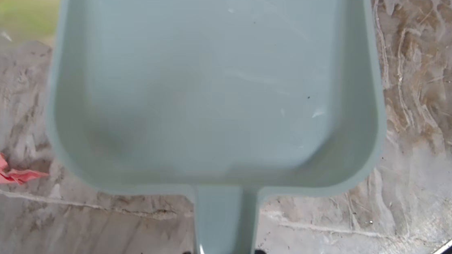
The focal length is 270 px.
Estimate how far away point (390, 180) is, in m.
0.262
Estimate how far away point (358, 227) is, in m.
0.261
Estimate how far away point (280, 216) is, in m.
0.278
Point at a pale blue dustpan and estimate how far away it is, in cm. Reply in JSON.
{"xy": [215, 82], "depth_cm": 12.4}
